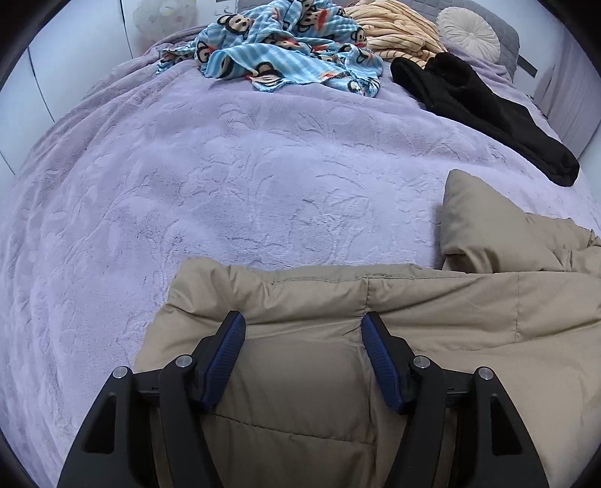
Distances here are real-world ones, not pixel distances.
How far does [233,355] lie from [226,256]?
56 millimetres

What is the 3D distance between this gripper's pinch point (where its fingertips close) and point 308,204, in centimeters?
6.9

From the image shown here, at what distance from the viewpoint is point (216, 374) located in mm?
73

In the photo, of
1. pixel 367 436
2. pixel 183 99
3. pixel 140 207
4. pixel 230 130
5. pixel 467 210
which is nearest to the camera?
pixel 367 436

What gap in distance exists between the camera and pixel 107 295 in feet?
0.354

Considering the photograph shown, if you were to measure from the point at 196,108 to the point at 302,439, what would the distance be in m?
0.285

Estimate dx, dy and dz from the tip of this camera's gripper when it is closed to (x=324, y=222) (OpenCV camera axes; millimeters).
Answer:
(13, -56, 8)

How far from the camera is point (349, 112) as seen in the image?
180 millimetres

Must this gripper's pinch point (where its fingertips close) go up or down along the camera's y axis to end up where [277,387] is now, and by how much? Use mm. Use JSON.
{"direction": "down", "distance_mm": 24}

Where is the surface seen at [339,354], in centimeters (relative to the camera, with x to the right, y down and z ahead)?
(1.7, 4.6, 10.3)

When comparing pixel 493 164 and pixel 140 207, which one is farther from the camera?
pixel 493 164

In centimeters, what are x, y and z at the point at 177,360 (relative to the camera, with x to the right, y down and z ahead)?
(-4.5, 3.7, 7.0)

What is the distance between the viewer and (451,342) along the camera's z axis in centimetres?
9.8

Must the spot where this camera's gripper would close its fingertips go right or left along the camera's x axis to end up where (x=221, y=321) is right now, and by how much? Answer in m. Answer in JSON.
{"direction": "left", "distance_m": 0.041}

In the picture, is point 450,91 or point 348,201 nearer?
point 348,201

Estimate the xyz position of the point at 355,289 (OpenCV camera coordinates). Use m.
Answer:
(0.026, 0.016, 0.112)

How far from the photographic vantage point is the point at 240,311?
0.112 m

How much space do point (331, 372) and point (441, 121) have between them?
0.882 ft

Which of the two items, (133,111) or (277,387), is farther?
(133,111)

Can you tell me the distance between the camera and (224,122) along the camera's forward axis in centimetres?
17.9

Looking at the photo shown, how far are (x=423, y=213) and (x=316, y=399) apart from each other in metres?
0.137

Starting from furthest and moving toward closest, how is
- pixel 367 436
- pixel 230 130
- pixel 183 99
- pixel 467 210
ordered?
pixel 183 99
pixel 230 130
pixel 467 210
pixel 367 436

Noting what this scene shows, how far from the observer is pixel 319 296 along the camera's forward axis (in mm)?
112

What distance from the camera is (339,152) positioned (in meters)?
0.170

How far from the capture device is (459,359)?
92 millimetres

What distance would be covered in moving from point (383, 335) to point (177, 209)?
14.3cm

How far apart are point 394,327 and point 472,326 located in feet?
0.154
